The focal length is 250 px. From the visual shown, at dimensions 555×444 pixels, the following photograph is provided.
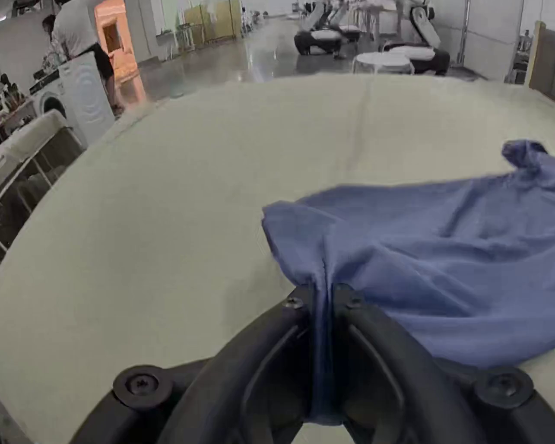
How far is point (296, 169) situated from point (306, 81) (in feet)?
1.793

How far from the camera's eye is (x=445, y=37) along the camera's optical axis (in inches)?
87.96

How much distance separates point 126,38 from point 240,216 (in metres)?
7.710

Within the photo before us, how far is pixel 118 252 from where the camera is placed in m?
0.355

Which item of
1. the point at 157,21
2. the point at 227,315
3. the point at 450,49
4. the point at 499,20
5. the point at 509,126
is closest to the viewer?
the point at 227,315

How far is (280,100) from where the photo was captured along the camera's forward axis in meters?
0.667

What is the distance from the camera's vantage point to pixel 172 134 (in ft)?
2.024

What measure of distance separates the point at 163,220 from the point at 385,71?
1182mm

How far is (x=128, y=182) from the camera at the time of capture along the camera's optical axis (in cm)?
48.9

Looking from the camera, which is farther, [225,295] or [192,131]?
[192,131]

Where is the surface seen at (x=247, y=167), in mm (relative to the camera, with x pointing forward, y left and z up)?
(449, 57, 99)

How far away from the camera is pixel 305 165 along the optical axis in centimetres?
42.6

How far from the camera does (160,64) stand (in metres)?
4.960

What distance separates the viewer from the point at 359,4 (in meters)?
2.750

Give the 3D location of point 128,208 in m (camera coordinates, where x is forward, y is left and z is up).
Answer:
(0.428, 0.289, 0.015)

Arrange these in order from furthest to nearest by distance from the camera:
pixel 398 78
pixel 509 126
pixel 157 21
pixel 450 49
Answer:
pixel 157 21 → pixel 450 49 → pixel 398 78 → pixel 509 126

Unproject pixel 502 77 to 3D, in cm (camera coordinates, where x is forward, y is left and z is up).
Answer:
(153.3, -240.7, 149.1)

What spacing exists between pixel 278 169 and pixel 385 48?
2545 millimetres

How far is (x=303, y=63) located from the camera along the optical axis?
2795 millimetres

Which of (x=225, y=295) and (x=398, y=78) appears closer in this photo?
(x=225, y=295)

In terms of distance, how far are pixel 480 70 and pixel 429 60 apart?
3.421ft

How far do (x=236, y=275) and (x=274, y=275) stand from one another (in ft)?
0.151
